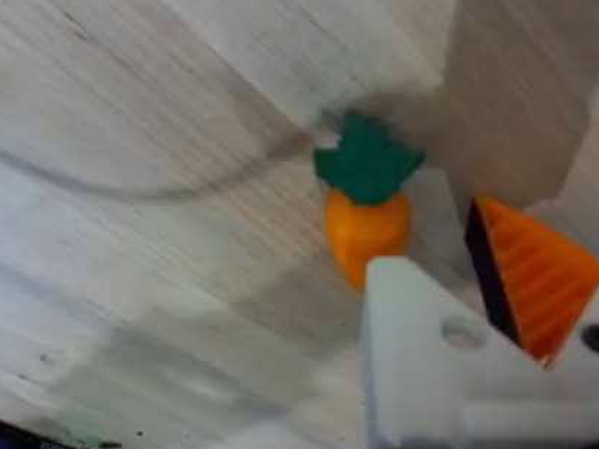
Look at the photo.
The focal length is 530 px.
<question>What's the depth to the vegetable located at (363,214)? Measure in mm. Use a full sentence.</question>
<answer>The camera is separated from the vegetable located at (363,214) by 186 mm.</answer>
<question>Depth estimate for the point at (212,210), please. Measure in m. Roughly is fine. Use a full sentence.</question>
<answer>The point at (212,210) sits 0.20 m from the camera.</answer>
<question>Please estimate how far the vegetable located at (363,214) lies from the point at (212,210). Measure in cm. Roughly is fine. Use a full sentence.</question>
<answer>The Euclidean distance from the vegetable located at (363,214) to the point at (212,210) measures 5 cm.</answer>
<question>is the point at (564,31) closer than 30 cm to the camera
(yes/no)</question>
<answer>Yes</answer>
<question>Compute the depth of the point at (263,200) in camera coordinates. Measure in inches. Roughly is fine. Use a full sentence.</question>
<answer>The point at (263,200) sits 8 in from the camera.</answer>
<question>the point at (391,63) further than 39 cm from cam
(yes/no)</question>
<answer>No</answer>
